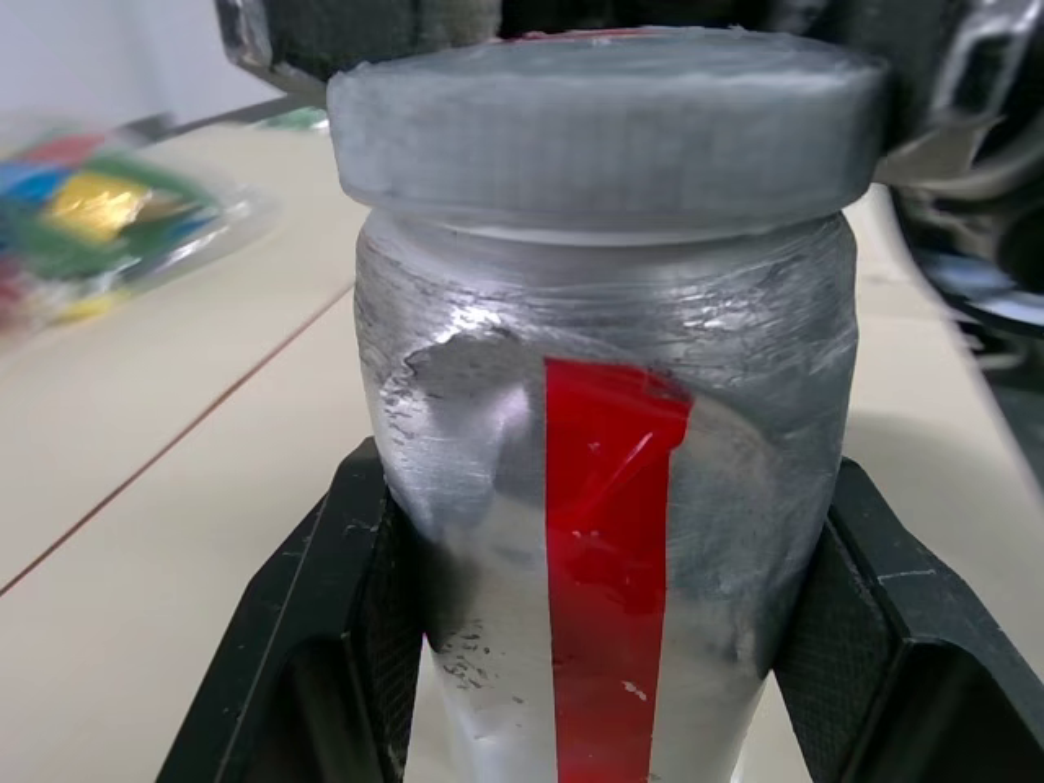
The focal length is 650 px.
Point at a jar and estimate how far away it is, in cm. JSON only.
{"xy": [604, 475], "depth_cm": 5.6}
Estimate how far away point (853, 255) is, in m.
0.061
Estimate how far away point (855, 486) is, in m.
0.071
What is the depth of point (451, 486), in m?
0.062
